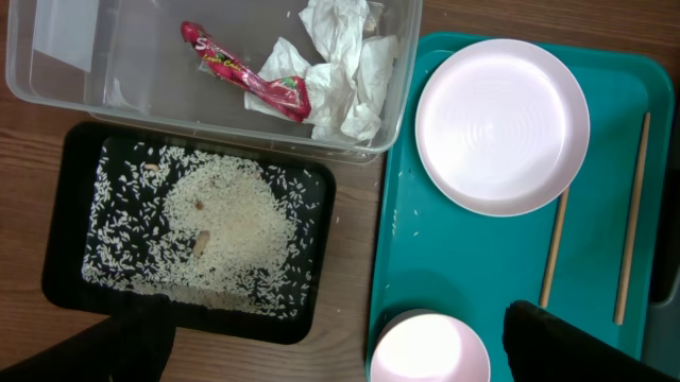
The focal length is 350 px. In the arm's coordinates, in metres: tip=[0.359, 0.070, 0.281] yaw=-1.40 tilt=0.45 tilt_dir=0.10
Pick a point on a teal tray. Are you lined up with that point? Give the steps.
Teal tray: pixel (459, 270)
Where the gripper would land: (330, 221)
Offset right in the image ≈ 0.144 m
Offset up in the image ≈ -0.053 m
Image right, in the arm's axes = (cos(yaw), sin(yaw)) = (cos(-1.40), sin(-1.40)) = (0.170, -0.985)
Image up, in the arm's axes = (-sin(yaw), cos(yaw)) = (0.985, 0.170)
Move = offset right * image right + offset up * image up = 0.144 * (0.170, -0.985) + (-0.053) * (0.985, 0.170) = (-0.028, -0.151) m
New position = tip + move = (0.359, 0.070) + (-0.028, -0.151) = (0.331, -0.081) m
Length of the move = sqrt((-0.028)^2 + (-0.151)^2) = 0.154 m
Lined up (within 0.02 m)? 0.154 >= 0.02, so no
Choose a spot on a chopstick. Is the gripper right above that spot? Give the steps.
Chopstick: pixel (624, 277)
Where the gripper would land: (330, 221)
Offset right in the image ≈ 0.332 m
Offset up in the image ≈ -0.059 m
Image right, in the arm's axes = (cos(yaw), sin(yaw)) = (cos(-1.40), sin(-1.40)) = (0.170, -0.985)
Image up, in the arm's axes = (-sin(yaw), cos(yaw)) = (0.985, 0.170)
Move = offset right * image right + offset up * image up = 0.332 * (0.170, -0.985) + (-0.059) * (0.985, 0.170) = (-0.002, -0.337) m
New position = tip + move = (0.359, 0.070) + (-0.002, -0.337) = (0.357, -0.267) m
Length of the move = sqrt((-0.002)^2 + (-0.337)^2) = 0.337 m
Lined up (within 0.02 m)? 0.337 >= 0.02, so no
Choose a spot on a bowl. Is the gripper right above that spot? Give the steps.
Bowl: pixel (430, 349)
Where the gripper would land: (330, 221)
Offset right in the image ≈ 0.111 m
Offset up in the image ≈ -0.139 m
Image right, in the arm's axes = (cos(yaw), sin(yaw)) = (cos(-1.40), sin(-1.40)) = (0.170, -0.985)
Image up, in the arm's axes = (-sin(yaw), cos(yaw)) = (0.985, 0.170)
Move = offset right * image right + offset up * image up = 0.111 * (0.170, -0.985) + (-0.139) * (0.985, 0.170) = (-0.118, -0.133) m
New position = tip + move = (0.359, 0.070) + (-0.118, -0.133) = (0.241, -0.063) m
Length of the move = sqrt((-0.118)^2 + (-0.133)^2) = 0.178 m
Lined up (within 0.02 m)? 0.178 >= 0.02, so no
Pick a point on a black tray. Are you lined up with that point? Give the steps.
Black tray: pixel (71, 293)
Where the gripper would land: (330, 221)
Offset right in the image ≈ -0.280 m
Offset up in the image ≈ -0.083 m
Image right, in the arm's axes = (cos(yaw), sin(yaw)) = (cos(-1.40), sin(-1.40)) = (0.170, -0.985)
Image up, in the arm's axes = (-sin(yaw), cos(yaw)) = (0.985, 0.170)
Move = offset right * image right + offset up * image up = -0.280 * (0.170, -0.985) + (-0.083) * (0.985, 0.170) = (-0.129, 0.262) m
New position = tip + move = (0.359, 0.070) + (-0.129, 0.262) = (0.230, 0.332) m
Length of the move = sqrt((-0.129)^2 + 0.262^2) = 0.292 m
Lined up (within 0.02 m)? 0.292 >= 0.02, so no
